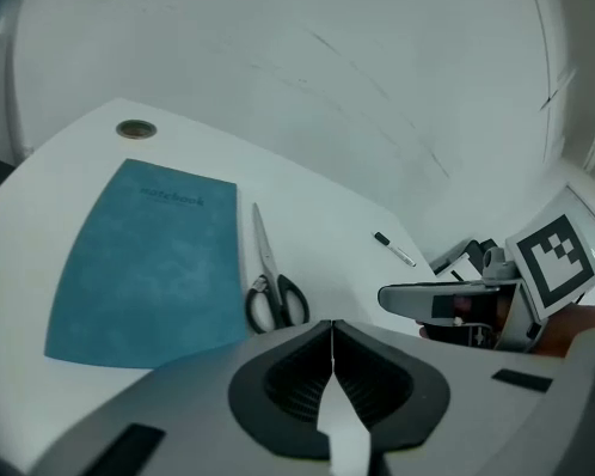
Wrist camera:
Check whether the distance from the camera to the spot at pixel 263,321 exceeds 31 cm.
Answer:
no
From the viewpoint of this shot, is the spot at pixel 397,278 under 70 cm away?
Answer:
yes
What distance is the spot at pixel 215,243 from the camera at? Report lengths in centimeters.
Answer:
I'd estimate 17.6 cm.
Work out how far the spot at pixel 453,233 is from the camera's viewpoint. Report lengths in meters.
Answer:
It's 1.285 m away.
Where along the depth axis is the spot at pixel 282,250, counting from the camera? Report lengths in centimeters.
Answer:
It's about 23.4 cm away.
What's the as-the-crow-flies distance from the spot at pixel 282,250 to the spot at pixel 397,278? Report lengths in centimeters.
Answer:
I get 25.8 cm.
